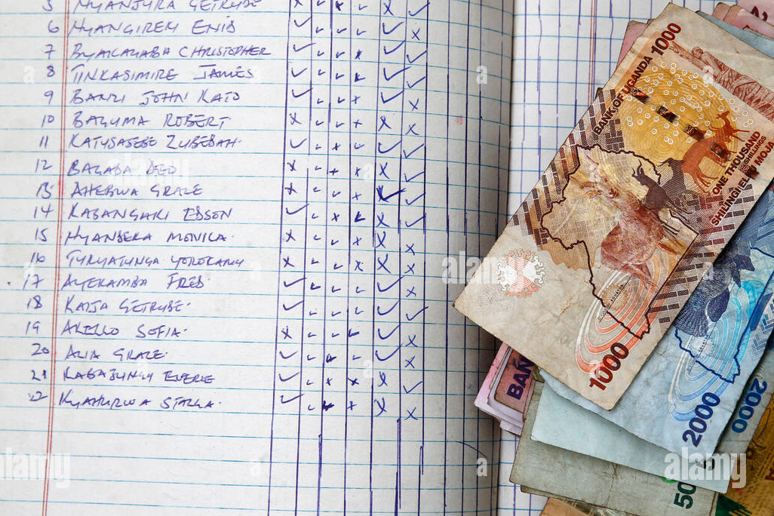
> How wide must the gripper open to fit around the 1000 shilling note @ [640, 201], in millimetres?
about 67 millimetres
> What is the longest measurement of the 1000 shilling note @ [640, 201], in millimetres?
about 134 millimetres
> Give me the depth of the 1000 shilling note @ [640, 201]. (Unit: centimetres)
about 27.3 centimetres
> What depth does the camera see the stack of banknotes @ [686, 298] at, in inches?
about 10.7 inches
